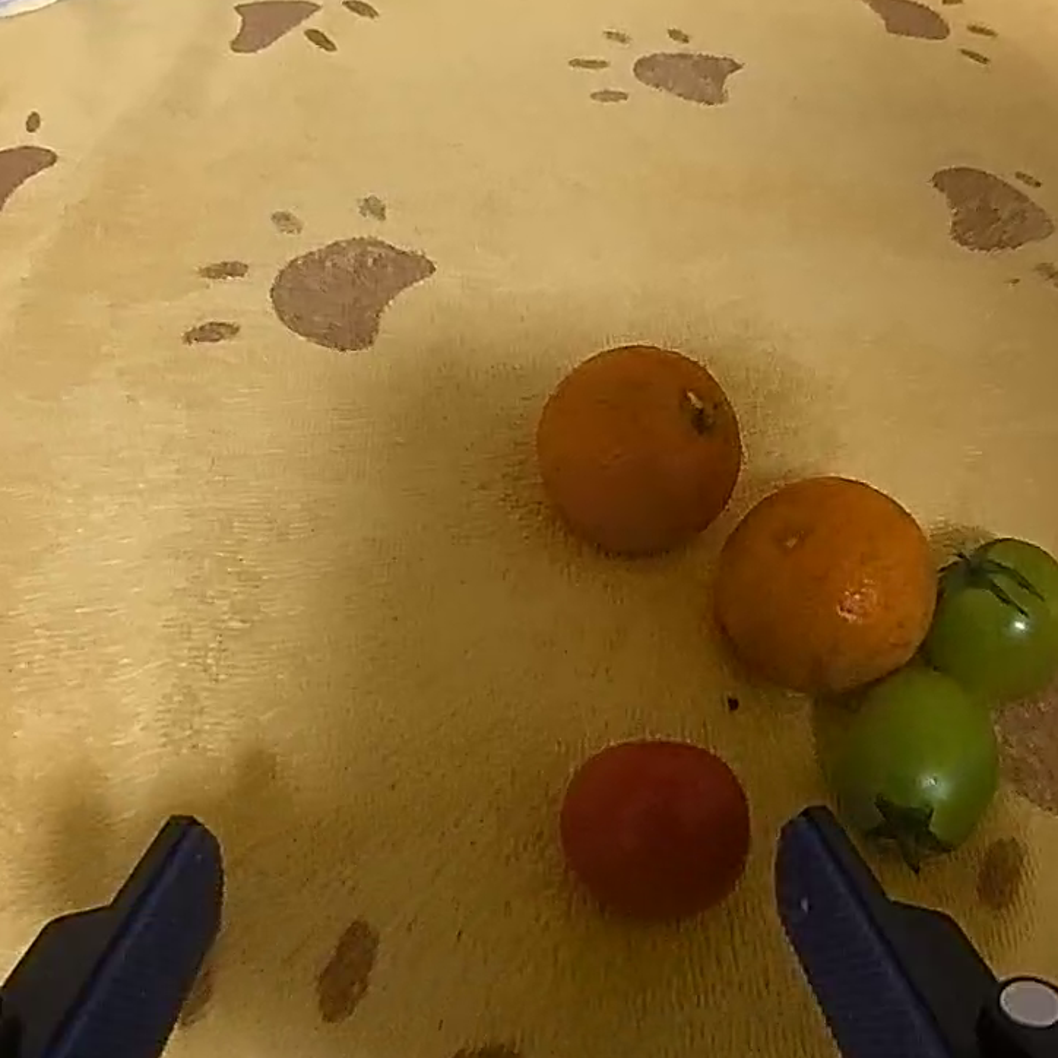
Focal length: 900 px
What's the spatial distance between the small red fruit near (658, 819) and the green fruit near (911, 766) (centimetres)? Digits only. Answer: 4.2
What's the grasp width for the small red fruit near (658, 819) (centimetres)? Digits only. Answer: 2.7
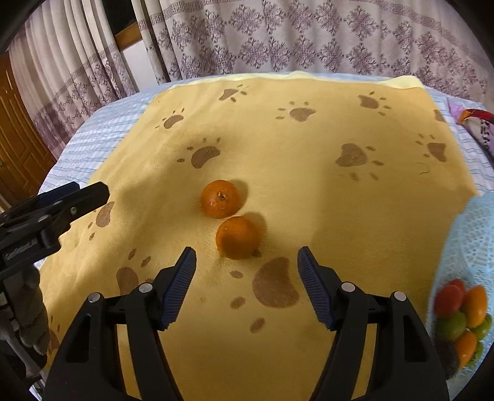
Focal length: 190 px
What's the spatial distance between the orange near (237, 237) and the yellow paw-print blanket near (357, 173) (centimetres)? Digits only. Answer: 14.2
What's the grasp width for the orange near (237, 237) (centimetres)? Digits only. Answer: 3.7
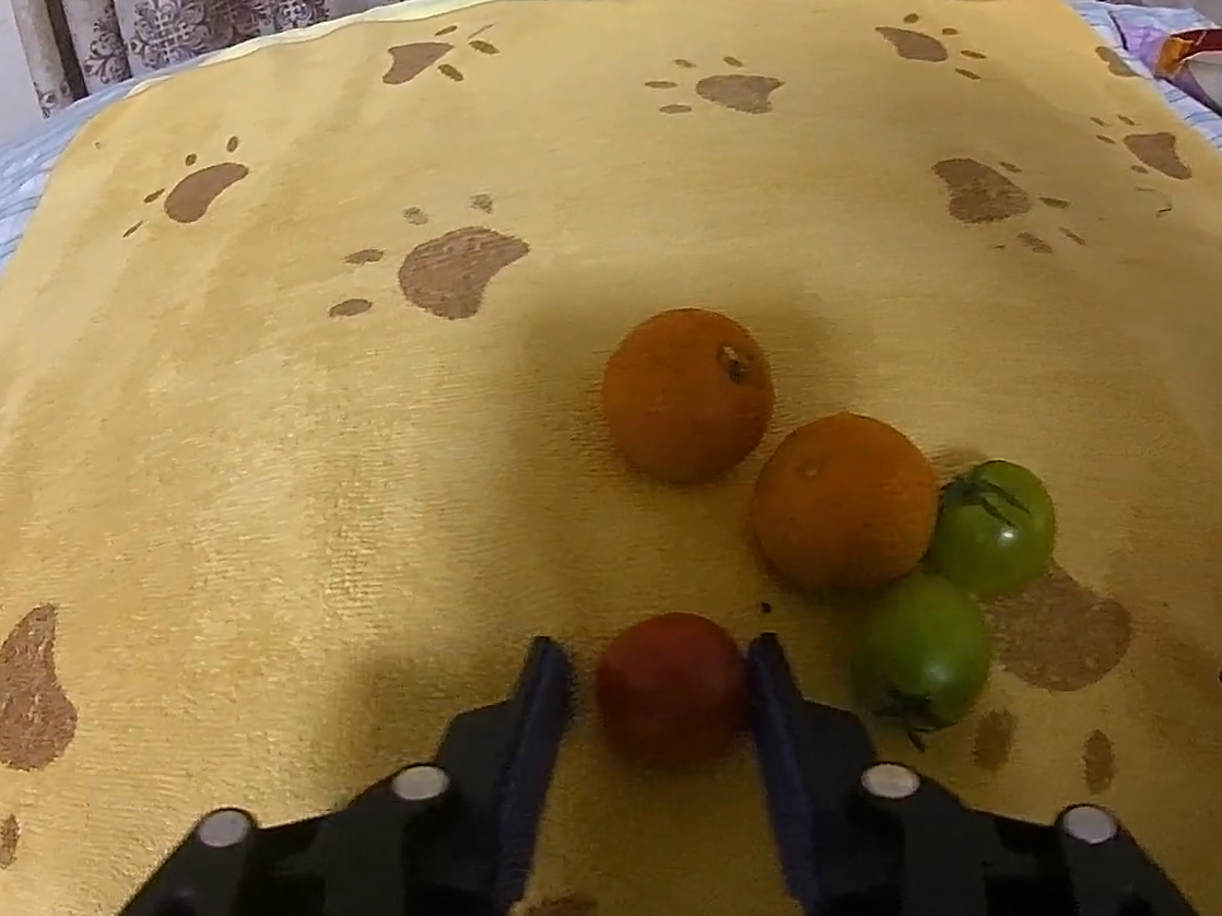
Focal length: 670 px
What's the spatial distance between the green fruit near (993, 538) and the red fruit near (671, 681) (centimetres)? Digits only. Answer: 7.0
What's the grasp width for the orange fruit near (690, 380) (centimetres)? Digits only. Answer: 3.8
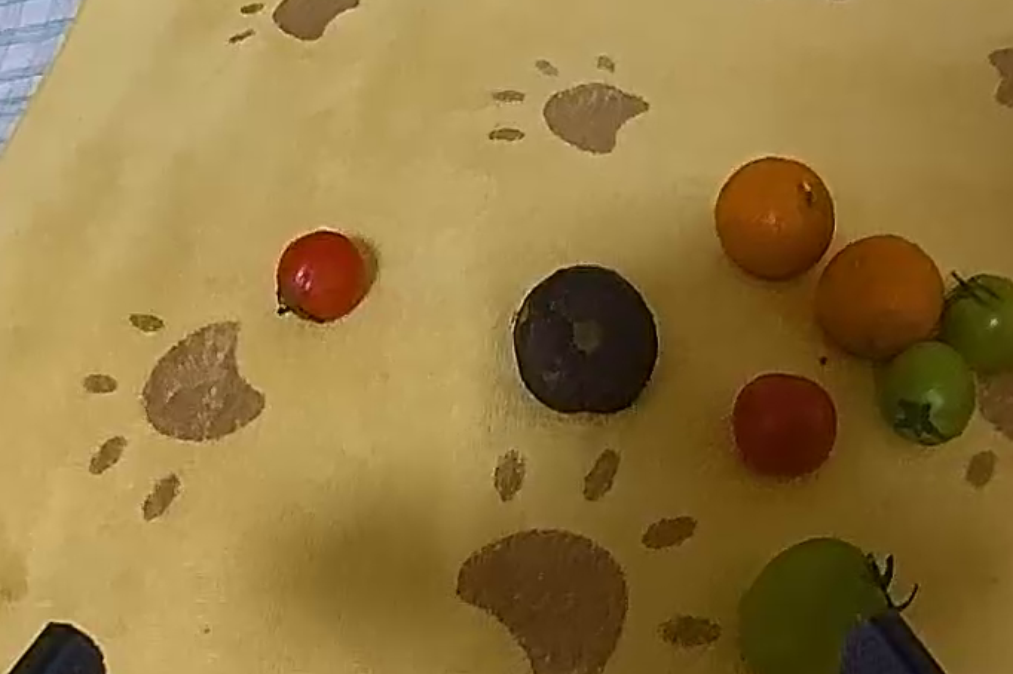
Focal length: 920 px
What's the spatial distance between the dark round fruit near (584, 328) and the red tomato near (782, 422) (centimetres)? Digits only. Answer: 5.7
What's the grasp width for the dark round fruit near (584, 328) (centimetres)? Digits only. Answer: 3.8
